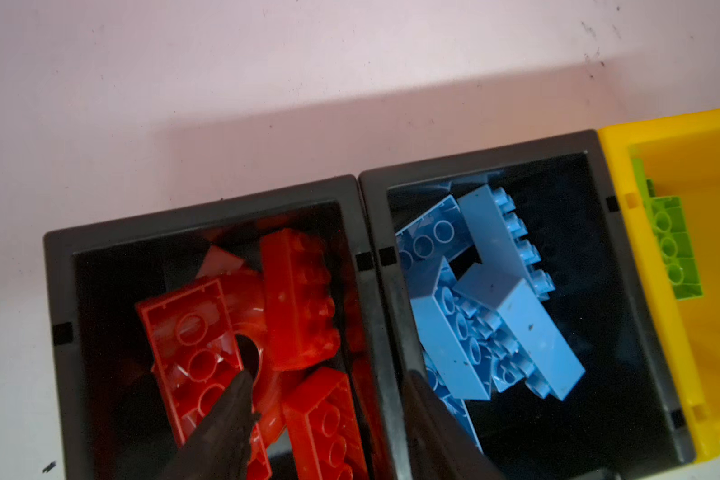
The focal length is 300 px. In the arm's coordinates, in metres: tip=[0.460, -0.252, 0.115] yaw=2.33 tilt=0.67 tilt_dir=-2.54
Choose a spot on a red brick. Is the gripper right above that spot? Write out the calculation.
Red brick: pixel (326, 426)
Going straight down, the gripper lands at: (309, 357)
Gap right in the picture ≈ 0.009 m
Gap up in the picture ≈ -0.034 m
Picture right, in the arm's axes = (cos(yaw), sin(yaw)) = (cos(2.33), sin(2.33)) = (-0.688, 0.725)
Picture up, in the arm's axes = (-sin(yaw), cos(yaw)) = (-0.725, -0.688)
Move = gap right × picture right + gap up × picture up = 0.009 × (-0.688, 0.725) + (-0.034) × (-0.725, -0.688) = (0.018, 0.030) m
Goal = tip + move = (0.460, -0.252) + (0.018, 0.030) = (0.478, -0.222) m
Length of the move = √(0.018² + 0.030²) = 0.035 m
Lined up (within 0.02 m)? 0.035 ≥ 0.02, so no
